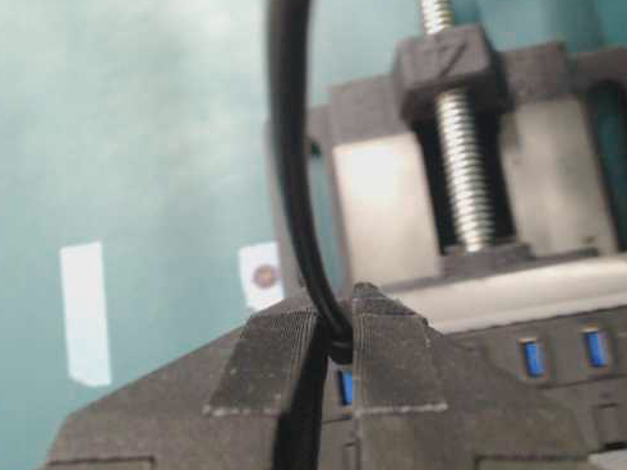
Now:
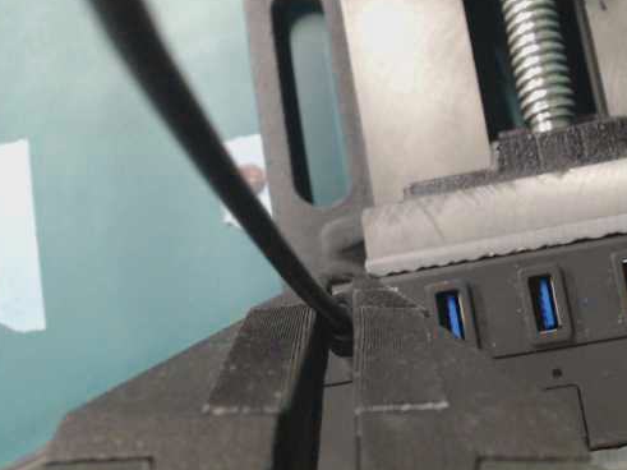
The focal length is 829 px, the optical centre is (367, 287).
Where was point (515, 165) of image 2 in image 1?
[452, 273]
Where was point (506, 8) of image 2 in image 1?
[446, 165]
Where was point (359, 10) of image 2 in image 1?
[349, 160]
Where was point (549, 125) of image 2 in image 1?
[476, 247]
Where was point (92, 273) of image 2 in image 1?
[146, 343]
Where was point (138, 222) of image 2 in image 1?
[182, 306]
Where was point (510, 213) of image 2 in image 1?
[448, 307]
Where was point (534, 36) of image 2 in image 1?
[466, 186]
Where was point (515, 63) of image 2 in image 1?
[451, 202]
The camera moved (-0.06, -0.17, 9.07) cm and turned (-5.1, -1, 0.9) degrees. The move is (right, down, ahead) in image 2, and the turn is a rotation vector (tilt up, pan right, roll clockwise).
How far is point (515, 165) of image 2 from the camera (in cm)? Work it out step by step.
In image 1: (452, 273)
Lens distortion: small
Corrected for the turn = (452, 273) rotated by (5.1, 1, -0.9) degrees = (466, 197)
Shift in x = 466 - 515 = -49 px
Pixels from centre = 466 - 367 = 99 px
Depth = (focal length × move right - pixels from centre × move ahead) / shift = (829 × (-0.06) - 99 × 9.07) / (-49) = (-49.74 - 897.93) / (-49) = -947.67 / (-49) = 19.3 cm
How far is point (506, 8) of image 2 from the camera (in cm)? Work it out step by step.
In image 1: (446, 165)
Lens distortion: small
Corrected for the turn = (446, 165) rotated by (5.1, 1, -0.9) degrees = (460, 87)
Shift in y = 87 - 8 = 79 px
Pixels from centre = 87 - 287 = -200 px
Depth = (focal length × move down - pixels from centre × move ahead) / shift = (829 × (-0.17) - (-200) × 9.07) / 79 = (-140.93 - (-1814)) / 79 = 1673.07 / 79 = 21.2 cm
